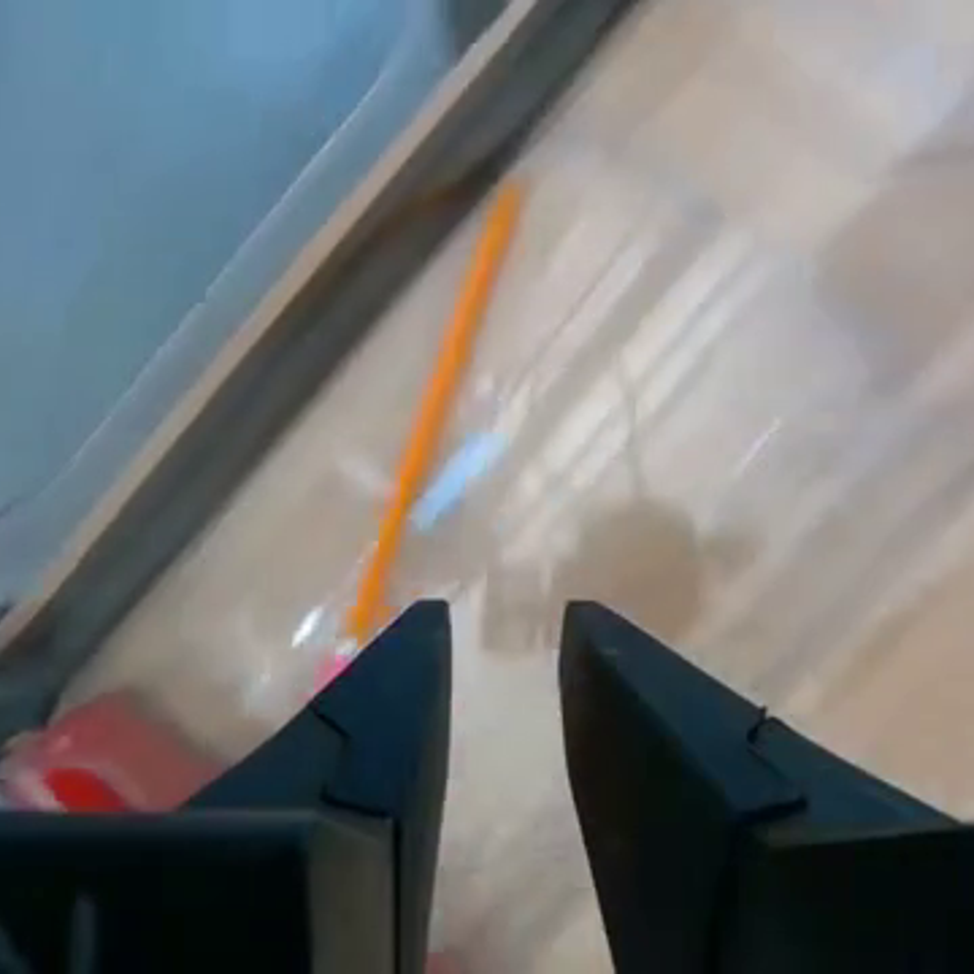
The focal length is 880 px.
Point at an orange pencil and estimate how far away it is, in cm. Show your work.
Position in the image: (426, 423)
Edges: (357, 645), (512, 186)
Apparent span = √((512 - 357)² + (645 - 186)²) = 484 px
Real span ≈ 16.4 cm
Depth = focal length × real span / apparent span = 880 × 16.4 / 484 = 29.8 cm
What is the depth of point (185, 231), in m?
0.327
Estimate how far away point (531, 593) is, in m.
0.288
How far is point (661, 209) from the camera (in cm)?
28.4
